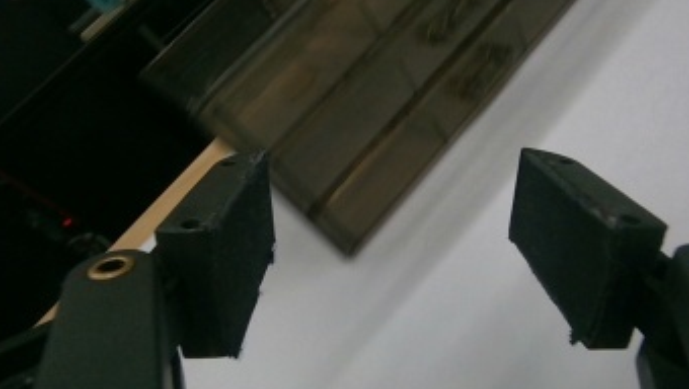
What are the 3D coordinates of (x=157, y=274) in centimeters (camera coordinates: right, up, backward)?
(-3.0, -1.3, -7.2)

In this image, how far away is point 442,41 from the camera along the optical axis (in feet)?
0.68

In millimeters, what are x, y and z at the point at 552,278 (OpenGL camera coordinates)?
(44, -18, -90)

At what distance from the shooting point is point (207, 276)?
7.6 cm

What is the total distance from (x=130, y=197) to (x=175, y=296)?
164.5 centimetres

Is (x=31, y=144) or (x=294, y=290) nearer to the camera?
(x=294, y=290)

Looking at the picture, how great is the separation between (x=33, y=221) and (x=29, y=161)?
0.733 ft

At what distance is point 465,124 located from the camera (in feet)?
0.75

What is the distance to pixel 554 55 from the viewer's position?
228mm

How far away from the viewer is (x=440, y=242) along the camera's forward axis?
194 mm

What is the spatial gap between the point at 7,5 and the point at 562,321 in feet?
4.85

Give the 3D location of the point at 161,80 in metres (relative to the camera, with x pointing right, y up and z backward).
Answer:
(-0.105, 0.066, -0.259)

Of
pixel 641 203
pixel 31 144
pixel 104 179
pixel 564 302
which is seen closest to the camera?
pixel 564 302

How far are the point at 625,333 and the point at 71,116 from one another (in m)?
1.61

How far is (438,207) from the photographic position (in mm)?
207

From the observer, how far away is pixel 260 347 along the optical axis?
216mm

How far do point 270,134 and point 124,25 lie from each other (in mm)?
1040

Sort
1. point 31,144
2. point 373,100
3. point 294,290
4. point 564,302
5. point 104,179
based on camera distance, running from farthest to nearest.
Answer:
point 104,179, point 31,144, point 294,290, point 373,100, point 564,302

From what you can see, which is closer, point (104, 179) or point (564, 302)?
point (564, 302)

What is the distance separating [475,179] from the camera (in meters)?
0.20

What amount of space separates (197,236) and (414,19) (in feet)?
0.53

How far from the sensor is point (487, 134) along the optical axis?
22.0cm
